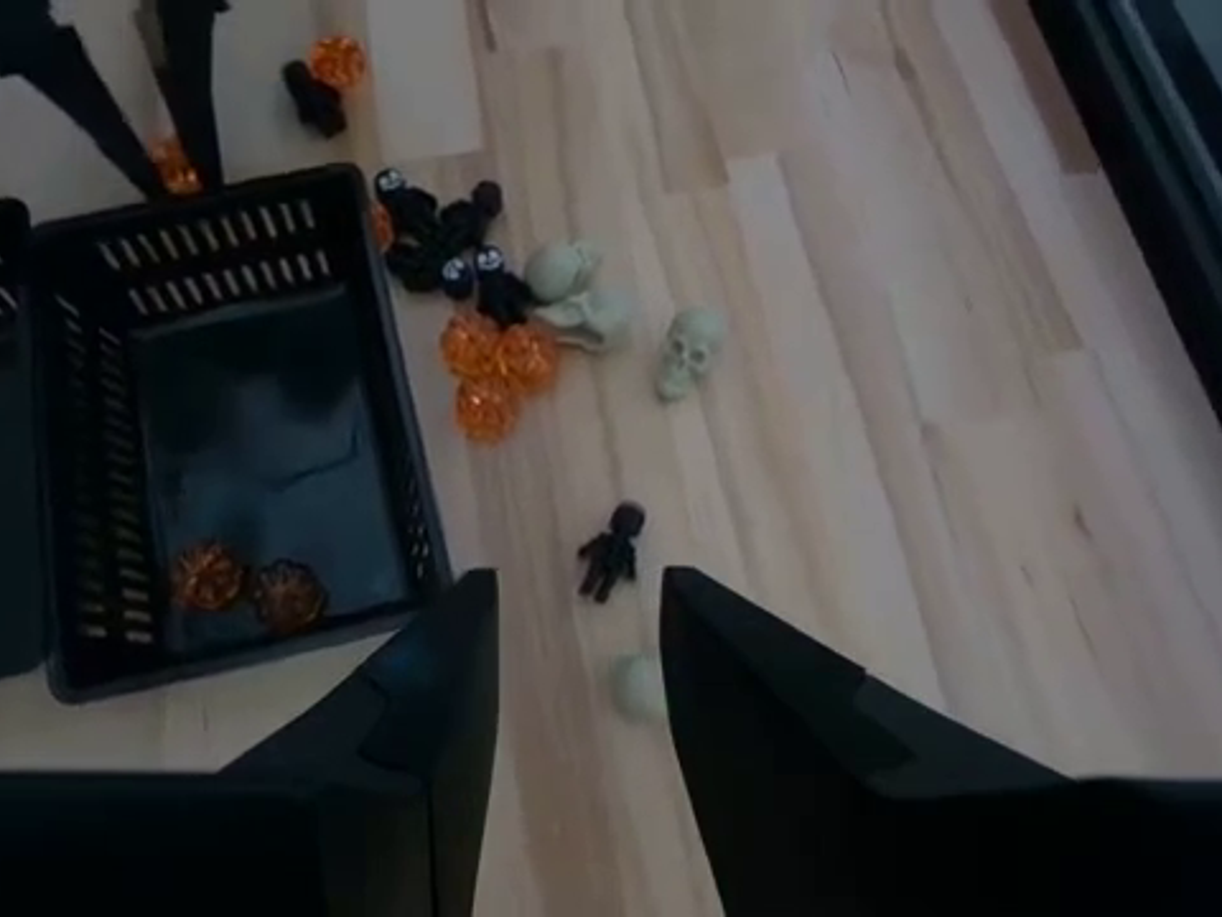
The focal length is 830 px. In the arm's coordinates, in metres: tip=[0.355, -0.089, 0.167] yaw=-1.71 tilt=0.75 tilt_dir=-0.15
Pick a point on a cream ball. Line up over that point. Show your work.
Cream ball: at (635, 686)
Where the gripper would land: (523, 722)
Offset right in the picture ≈ 0.037 m
Offset up in the picture ≈ 0.011 m
Picture right, in the arm's axes = (cos(yaw), sin(yaw)) = (cos(-1.71), sin(-1.71)) = (-0.139, -0.990)
Picture up, in the arm's axes = (-sin(yaw), cos(yaw)) = (0.990, -0.139)
Move = offset right · picture right + offset up · picture up = 0.037 · (-0.139, -0.990) + 0.011 · (0.990, -0.139) = (0.006, -0.038) m
Target = tip + move = (0.355, -0.089) + (0.006, -0.038) = (0.361, -0.127) m
Length of the move = √(0.006² + (-0.038)²) = 0.038 m
Lined up already (within 0.02 m)? 0.038 ≥ 0.02, so no
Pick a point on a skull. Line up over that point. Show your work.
Skull: at (693, 345)
Where the gripper would land: (523, 722)
Offset right in the picture ≈ 0.063 m
Offset up in the picture ≈ 0.129 m
Picture right, in the arm's axes = (cos(yaw), sin(yaw)) = (cos(-1.71), sin(-1.71)) = (-0.139, -0.990)
Picture up, in the arm's axes = (-sin(yaw), cos(yaw)) = (0.990, -0.139)
Move = offset right · picture right + offset up · picture up = 0.063 · (-0.139, -0.990) + 0.129 · (0.990, -0.139) = (0.119, -0.080) m
Target = tip + move = (0.355, -0.089) + (0.119, -0.080) = (0.474, -0.169) m
Length of the move = √(0.119² + (-0.080)²) = 0.143 m
Lined up already (within 0.02 m)? 0.143 ≥ 0.02, so no
